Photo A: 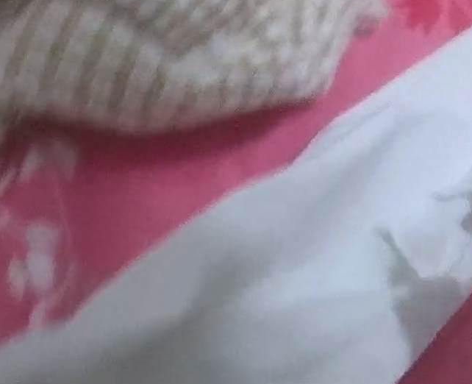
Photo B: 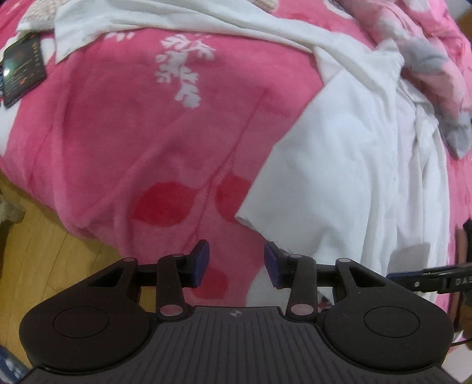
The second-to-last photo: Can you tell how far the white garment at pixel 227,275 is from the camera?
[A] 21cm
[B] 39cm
A
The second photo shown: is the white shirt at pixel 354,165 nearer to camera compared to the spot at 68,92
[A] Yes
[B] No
B
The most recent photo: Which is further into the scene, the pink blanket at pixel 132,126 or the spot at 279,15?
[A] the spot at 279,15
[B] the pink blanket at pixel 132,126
A
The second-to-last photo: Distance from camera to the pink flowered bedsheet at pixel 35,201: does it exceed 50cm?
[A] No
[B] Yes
A
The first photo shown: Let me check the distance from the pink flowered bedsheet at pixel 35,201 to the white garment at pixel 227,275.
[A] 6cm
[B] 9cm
B
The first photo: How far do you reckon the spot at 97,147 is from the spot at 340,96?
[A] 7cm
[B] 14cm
B
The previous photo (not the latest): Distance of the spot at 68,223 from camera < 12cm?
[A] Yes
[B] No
B
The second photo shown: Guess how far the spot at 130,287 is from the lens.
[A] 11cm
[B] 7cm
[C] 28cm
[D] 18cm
B
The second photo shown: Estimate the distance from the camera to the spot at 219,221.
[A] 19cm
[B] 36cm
A
